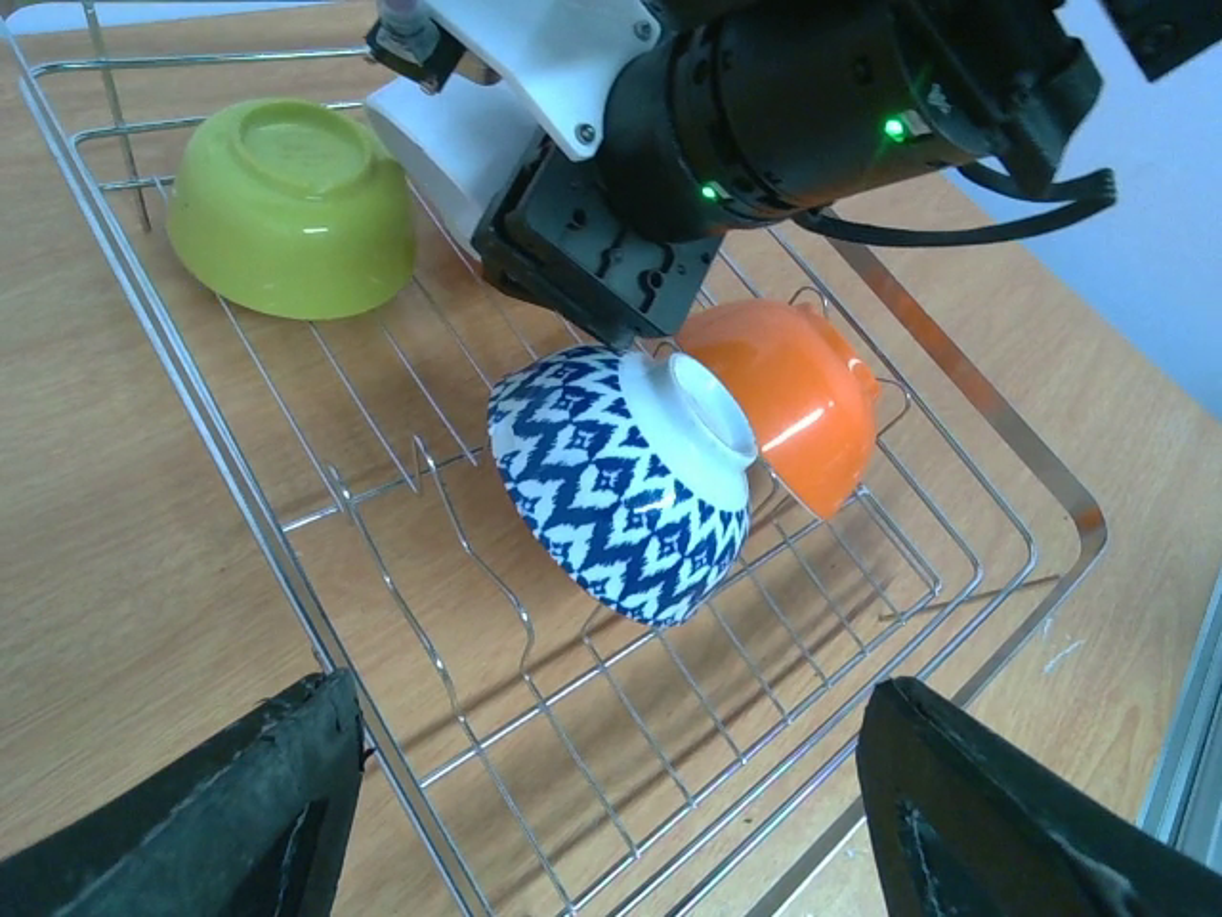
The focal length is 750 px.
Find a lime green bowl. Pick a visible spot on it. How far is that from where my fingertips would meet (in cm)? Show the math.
Where the fingertips would meet: pixel (609, 717), depth ≈ 9.5 cm
Lime green bowl: pixel (293, 207), depth ≈ 31.3 cm
Ahead = object depth − fingertip depth = 31.3 − 9.5 = 21.8 cm
Right of the fingertips ≈ -13.2 cm
Down from the fingertips ≈ -13.7 cm
Straight-line distance = √(ahead² + right² + down²) = √(21.8² + (-13.2)² + (-13.7)²) = 28.9 cm
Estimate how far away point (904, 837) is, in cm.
8.2
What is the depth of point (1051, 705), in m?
0.408
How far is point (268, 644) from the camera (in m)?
0.286
